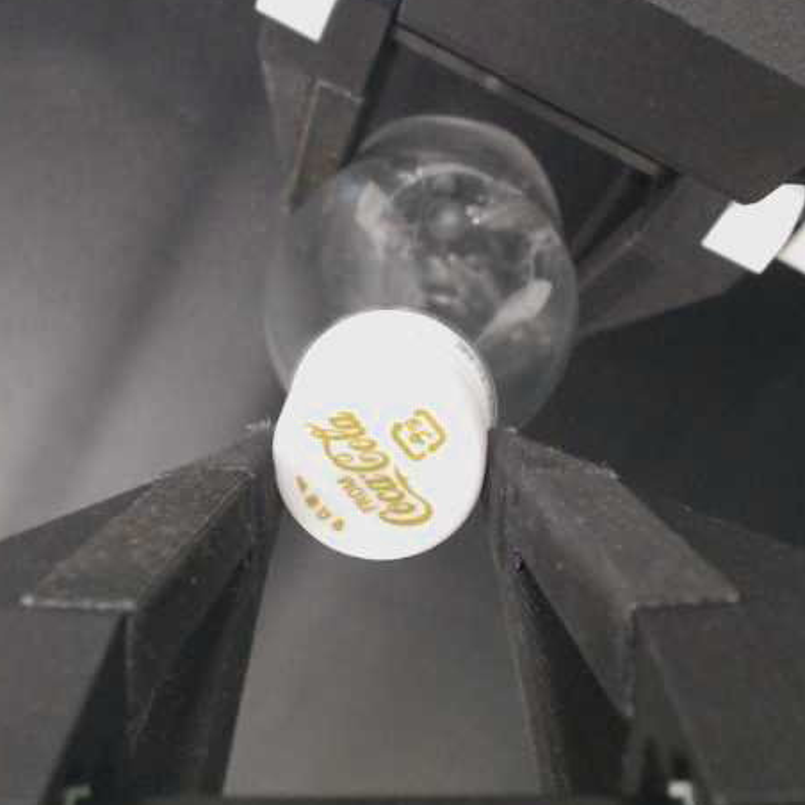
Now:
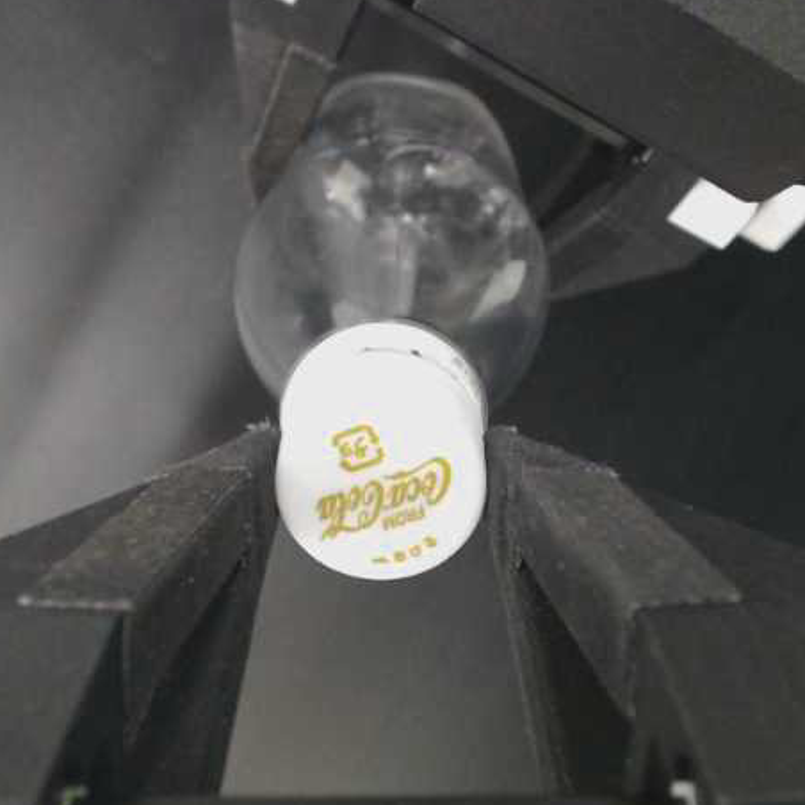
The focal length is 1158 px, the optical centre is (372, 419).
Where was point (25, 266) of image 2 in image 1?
[68, 323]
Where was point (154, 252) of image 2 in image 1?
[191, 305]
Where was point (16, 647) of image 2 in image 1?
on the gripper
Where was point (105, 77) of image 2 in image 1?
[142, 139]
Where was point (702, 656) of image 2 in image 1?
on the gripper
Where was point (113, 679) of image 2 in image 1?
on the gripper
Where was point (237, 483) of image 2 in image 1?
on the gripper
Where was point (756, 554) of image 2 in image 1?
on the gripper
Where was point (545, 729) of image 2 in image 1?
on the gripper
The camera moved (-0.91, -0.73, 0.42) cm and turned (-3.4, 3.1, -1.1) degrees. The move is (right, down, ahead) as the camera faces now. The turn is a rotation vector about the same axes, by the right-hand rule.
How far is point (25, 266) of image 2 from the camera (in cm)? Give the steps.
In image 1: (68, 323)
Lens distortion: small
With the camera's turn undone = (68, 323) rotated by (3.4, -3.1, 1.1) degrees = (0, 245)
Parallax in x = 0 - 25 = -25 px
Pixels from centre = 0 - 372 = -372 px
Depth = (focal length * move right - pixels from centre * move ahead) / parallax = (1158 * (-0.91) - (-372) * 0.42) / (-25) = (-1053.78 - (-156.24)) / (-25) = -897.54 / (-25) = 35.9 cm
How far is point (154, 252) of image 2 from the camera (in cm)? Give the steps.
In image 1: (191, 305)
Lens distortion: small
With the camera's turn undone = (191, 305) rotated by (3.4, -3.1, 1.1) degrees = (127, 229)
Parallax in x = 127 - 154 = -27 px
Pixels from centre = 127 - 372 = -245 px
Depth = (focal length * move right - pixels from centre * move ahead) / parallax = (1158 * (-0.91) - (-245) * 0.42) / (-27) = (-1053.78 - (-102.9)) / (-27) = -950.88 / (-27) = 35.2 cm
